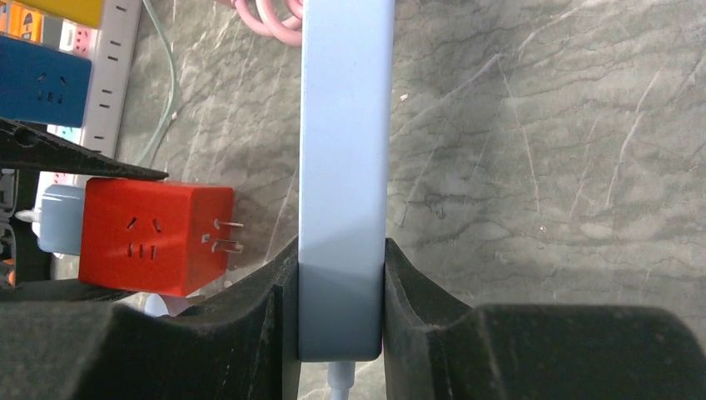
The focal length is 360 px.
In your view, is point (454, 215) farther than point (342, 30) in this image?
Yes

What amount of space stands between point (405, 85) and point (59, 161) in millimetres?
167

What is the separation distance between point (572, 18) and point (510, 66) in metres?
0.027

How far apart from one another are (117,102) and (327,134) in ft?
1.010

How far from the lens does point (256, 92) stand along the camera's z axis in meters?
0.236

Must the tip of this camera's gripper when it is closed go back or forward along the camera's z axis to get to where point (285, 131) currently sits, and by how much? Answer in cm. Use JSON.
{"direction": "forward", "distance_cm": 7.2}

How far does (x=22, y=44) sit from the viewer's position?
0.264m

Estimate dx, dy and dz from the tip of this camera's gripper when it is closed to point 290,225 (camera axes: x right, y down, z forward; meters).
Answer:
(-0.036, -0.002, 0.069)

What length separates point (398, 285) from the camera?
0.093 metres

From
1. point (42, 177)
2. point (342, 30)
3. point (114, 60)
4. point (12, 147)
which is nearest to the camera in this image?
point (342, 30)

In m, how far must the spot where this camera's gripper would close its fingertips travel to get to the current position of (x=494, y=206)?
0.066

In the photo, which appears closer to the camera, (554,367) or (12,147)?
(554,367)

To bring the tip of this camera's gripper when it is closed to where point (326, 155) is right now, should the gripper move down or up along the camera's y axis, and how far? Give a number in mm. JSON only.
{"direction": "up", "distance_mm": 32}

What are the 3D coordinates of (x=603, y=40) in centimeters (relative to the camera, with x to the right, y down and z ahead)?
(9.2, -5.9, 13.5)

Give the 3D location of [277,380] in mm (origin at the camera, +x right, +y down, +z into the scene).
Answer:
(-21, 48, 94)

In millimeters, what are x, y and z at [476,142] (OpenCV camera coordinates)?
(52, -24, 159)

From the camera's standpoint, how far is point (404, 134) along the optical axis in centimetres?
17.8

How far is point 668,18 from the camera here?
0.124 m

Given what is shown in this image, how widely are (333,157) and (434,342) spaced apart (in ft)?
0.238

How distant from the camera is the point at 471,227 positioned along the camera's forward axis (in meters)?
0.160

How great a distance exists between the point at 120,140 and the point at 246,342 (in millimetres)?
346

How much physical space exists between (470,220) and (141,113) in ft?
0.980

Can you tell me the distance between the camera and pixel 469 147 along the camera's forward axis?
0.161 meters

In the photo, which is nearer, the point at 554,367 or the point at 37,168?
the point at 554,367

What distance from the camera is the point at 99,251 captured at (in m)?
0.191

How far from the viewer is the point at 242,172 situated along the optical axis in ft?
0.795

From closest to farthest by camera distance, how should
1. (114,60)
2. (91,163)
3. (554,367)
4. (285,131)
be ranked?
(554,367)
(91,163)
(285,131)
(114,60)
